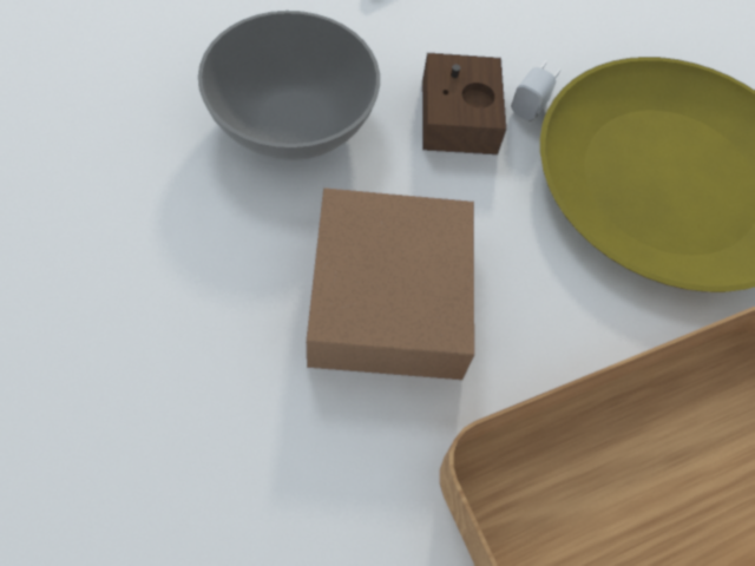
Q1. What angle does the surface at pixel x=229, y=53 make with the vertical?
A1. 21°

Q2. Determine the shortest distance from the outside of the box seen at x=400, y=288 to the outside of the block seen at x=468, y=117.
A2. 73 millimetres

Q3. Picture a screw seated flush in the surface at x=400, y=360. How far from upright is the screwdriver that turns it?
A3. 90°

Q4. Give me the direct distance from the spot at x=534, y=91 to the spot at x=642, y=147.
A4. 99 millimetres

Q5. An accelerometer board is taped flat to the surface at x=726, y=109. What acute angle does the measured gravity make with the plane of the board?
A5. 67°

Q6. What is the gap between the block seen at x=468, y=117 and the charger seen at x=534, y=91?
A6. 11 millimetres

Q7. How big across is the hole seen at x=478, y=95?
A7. 25 millimetres

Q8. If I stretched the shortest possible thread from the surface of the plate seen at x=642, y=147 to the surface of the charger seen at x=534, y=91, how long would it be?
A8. 5 millimetres

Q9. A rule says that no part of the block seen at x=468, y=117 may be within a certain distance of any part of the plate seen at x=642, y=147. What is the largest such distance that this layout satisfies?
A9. 27 millimetres

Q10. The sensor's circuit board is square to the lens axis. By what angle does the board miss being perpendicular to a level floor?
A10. 62°

